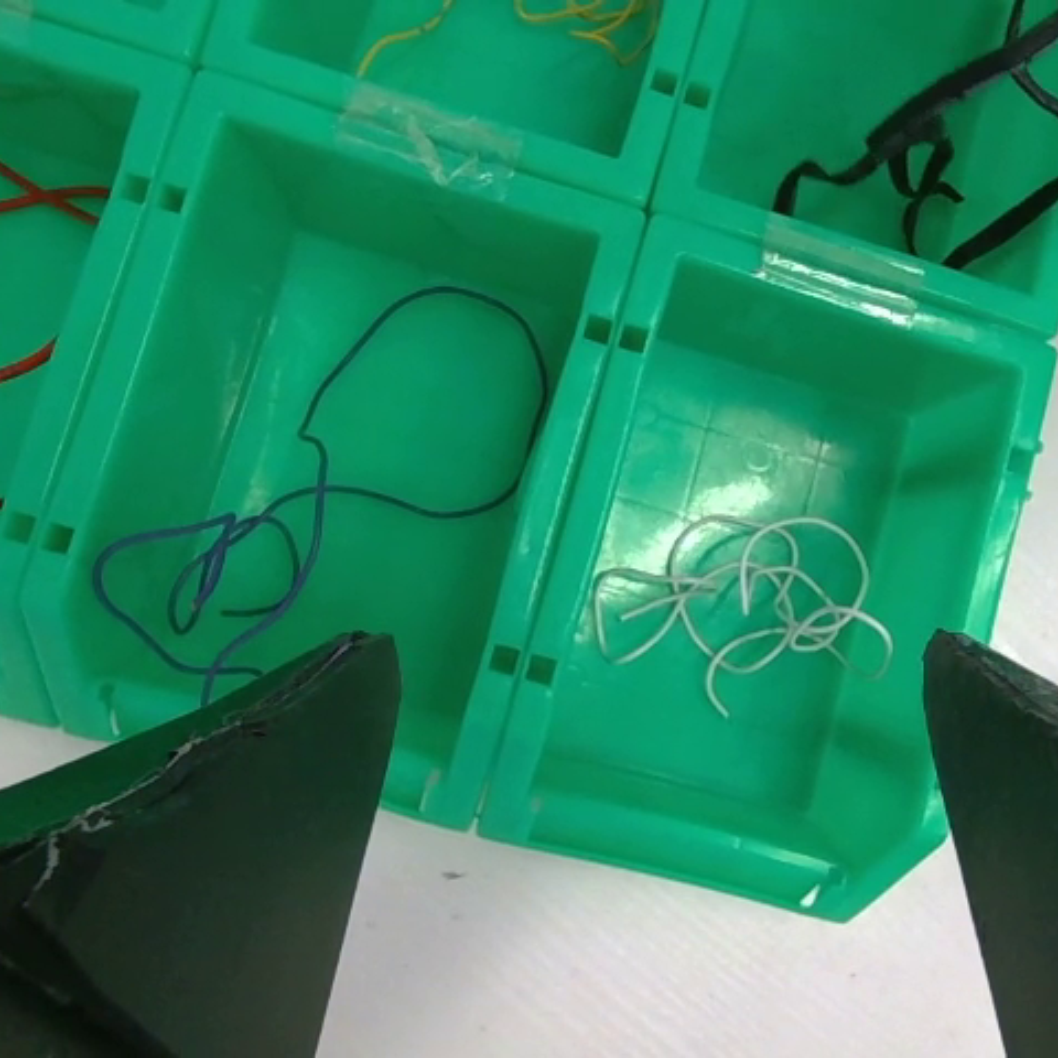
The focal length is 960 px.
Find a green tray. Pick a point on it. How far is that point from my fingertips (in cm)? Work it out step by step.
Where the fingertips would meet: pixel (658, 657), depth ≈ 14.9 cm
Green tray: pixel (801, 397), depth ≈ 33.5 cm
Ahead = object depth - fingertip depth = 33.5 - 14.9 = 18.6 cm
Right of the fingertips ≈ 4.8 cm
Down from the fingertips ≈ -6.7 cm
Straight-line distance = √(ahead² + right² + down²) = √(18.6² + 4.8² + (-6.7)²) = 20.3 cm
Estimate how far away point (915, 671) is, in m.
0.274
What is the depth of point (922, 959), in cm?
33.3
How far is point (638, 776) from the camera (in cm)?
31.6
